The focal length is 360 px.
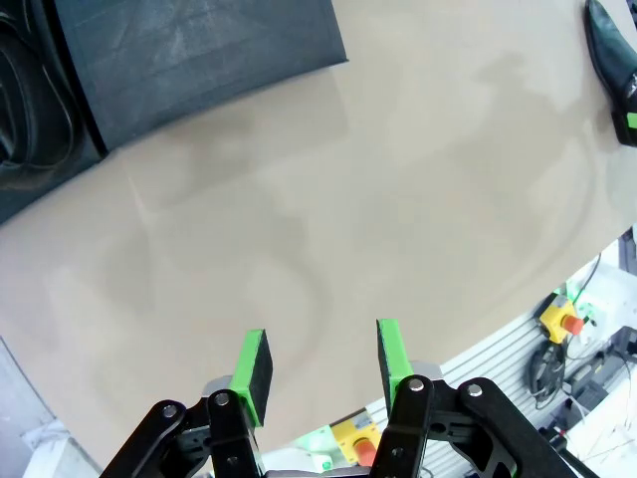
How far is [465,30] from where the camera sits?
0.360 meters

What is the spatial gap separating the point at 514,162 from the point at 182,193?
399 mm

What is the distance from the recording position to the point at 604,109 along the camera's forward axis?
1.476 feet

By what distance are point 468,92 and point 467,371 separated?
53.0cm

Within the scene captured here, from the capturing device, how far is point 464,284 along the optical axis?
434 mm

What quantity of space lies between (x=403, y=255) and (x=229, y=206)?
198 mm

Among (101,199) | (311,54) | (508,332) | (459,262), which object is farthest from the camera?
(508,332)

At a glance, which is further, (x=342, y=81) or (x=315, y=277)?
(x=315, y=277)

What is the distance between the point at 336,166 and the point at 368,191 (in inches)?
1.72

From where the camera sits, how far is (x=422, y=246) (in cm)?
40.5

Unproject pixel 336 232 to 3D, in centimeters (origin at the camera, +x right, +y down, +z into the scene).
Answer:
(1.7, -1.3, 37.5)

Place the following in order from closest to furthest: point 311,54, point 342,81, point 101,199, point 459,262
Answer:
point 311,54, point 101,199, point 342,81, point 459,262

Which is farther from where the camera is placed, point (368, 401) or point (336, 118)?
point (368, 401)

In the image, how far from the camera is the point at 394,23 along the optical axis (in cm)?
33.9

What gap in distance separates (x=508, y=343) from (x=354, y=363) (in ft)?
1.443

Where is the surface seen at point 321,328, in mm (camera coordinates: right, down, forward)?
(2, 93, 395)

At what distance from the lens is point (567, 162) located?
0.444 m

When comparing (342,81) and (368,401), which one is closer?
(342,81)

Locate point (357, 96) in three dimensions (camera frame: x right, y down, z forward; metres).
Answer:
(0.038, -0.153, 0.348)

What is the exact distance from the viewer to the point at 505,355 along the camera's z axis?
67.6 cm

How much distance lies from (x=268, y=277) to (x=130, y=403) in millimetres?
229

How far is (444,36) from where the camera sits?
1.168 ft

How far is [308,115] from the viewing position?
340 mm
